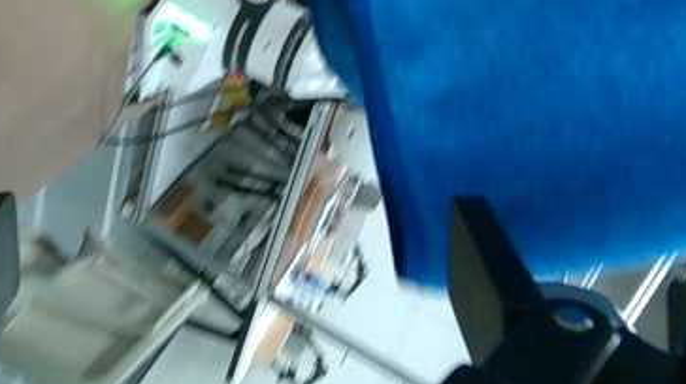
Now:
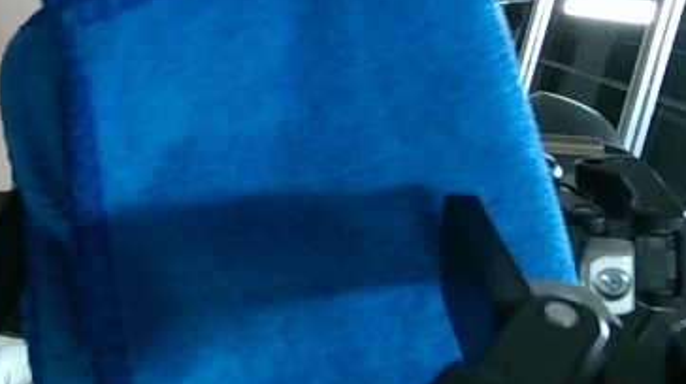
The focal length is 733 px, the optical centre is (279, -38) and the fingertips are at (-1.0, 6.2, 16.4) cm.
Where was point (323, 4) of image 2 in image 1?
out of view
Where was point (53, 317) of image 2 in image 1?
[328, 7]
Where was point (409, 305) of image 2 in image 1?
[610, 31]
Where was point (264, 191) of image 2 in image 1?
out of view
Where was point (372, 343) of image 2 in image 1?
[573, 55]
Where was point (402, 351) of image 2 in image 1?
[600, 64]
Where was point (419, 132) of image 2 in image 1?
out of view
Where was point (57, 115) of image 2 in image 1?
out of view
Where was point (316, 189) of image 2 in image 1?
out of view
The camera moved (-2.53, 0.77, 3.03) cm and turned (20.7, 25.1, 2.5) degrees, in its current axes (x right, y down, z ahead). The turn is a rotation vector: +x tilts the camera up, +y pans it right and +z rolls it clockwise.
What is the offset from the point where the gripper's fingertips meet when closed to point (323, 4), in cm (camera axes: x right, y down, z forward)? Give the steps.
Same point in image 1: out of view, so can't triangulate
Depth ~ 15.4 cm
Right of the camera = (x - centre x) * depth / focal length = (323 - 279) * 15.4 / 733 = 0.9 cm
Down from the camera = (y - centre y) * depth / focal length = (4 - (-38)) * 15.4 / 733 = 0.9 cm
From the fingertips = (right, down, depth) - fingertips = (0.9, 0.9, 15.4) - (-1.0, 6.2, 16.4) = (1.9, -5.3, -1.0) cm
Would the fingertips close on that exact spot? no
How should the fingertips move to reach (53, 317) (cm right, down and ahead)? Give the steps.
Same point in image 1: (328, 7)
Lens distortion: small
Corrected for the turn = (328, 7) rotated by (-20.7, -25.1, -2.5) degrees = (-13, 316)
Parallax in x = -13 - 53 = -66 px
Pixels from centre = -13 - 279 = -292 px
Depth = (focal length * move right - pixels from centre * move ahead) / parallax = (733 * (-2.53) - (-292) * 3.03) / (-66) = (-1854.49 - (-884.76)) / (-66) = -969.73 / (-66) = 14.7 cm
Right of the camera = (x - centre x) * depth / focal length = (53 - 279) * 14.7 / 733 = -4.5 cm
Down from the camera = (y - centre y) * depth / focal length = (317 - (-38)) * 14.7 / 733 = 7.1 cm
From the fingertips = (right, down, depth) - fingertips = (-4.5, 7.1, 14.7) - (-1.0, 6.2, 16.4) = (-3.5, 0.9, -1.7) cm
Would the fingertips close on that exact spot? maybe
